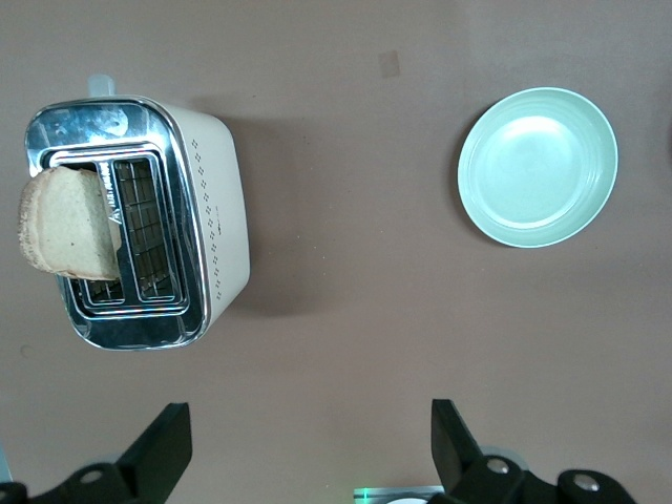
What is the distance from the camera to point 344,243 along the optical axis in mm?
570

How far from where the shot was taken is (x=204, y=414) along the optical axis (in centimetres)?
65.0

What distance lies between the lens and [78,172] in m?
0.376

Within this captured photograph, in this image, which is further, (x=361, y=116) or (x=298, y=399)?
(x=298, y=399)

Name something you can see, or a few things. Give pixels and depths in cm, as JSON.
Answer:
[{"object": "pale green plate", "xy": [538, 165], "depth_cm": 53.0}, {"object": "cream toaster", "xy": [216, 222], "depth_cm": 43.7}]

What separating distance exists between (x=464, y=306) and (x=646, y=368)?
28.9cm

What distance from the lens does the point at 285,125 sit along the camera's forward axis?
53.5cm

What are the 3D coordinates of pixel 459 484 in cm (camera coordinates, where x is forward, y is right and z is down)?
(9.9, 2.9, 5.6)

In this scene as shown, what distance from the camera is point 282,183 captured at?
0.553 metres

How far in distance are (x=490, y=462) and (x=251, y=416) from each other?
1.984 ft

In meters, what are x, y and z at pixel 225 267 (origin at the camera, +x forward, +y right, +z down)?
(0.458, -0.129, 0.012)

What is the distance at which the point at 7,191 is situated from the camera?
571 millimetres

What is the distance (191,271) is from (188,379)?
30.9 cm

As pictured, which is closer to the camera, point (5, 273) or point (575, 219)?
point (575, 219)

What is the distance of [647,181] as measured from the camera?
1.743 ft

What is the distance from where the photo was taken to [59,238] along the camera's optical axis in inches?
14.02

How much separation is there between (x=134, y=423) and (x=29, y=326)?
22.3 cm
